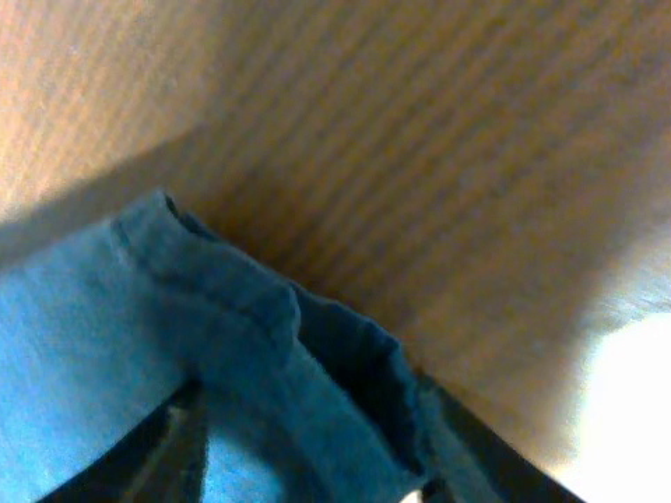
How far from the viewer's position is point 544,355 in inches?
3.40

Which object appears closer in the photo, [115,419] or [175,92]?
[175,92]

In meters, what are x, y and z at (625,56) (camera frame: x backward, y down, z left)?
(-0.071, -0.030, -0.044)

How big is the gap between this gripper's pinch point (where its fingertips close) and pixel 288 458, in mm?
12

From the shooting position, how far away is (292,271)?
0.098m

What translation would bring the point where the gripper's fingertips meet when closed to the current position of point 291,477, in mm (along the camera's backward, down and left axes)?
(-4, 15, 4)

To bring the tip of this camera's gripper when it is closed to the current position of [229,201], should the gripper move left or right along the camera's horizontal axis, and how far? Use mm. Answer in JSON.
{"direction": "left", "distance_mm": 17}

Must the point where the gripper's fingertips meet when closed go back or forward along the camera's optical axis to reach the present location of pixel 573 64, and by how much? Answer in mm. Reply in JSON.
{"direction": "back", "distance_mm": 21}

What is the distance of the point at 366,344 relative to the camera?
91mm

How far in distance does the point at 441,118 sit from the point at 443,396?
0.168 ft

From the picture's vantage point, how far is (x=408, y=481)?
0.088 m

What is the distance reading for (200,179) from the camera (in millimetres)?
100

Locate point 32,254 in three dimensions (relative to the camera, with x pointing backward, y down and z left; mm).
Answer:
(-121, 1, 84)

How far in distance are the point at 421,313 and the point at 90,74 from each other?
92 mm

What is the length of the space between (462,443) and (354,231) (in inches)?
1.68

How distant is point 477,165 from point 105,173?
0.281ft

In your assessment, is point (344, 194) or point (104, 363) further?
point (104, 363)

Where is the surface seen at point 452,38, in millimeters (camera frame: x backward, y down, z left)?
(-78, -36, -20)

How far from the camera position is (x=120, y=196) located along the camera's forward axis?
0.108m

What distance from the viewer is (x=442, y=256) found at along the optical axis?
8.8cm

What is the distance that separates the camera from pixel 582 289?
0.082 m

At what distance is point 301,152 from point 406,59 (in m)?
0.026

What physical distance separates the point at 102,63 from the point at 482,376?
0.351 ft

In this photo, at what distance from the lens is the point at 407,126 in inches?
3.28

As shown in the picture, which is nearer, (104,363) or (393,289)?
(393,289)
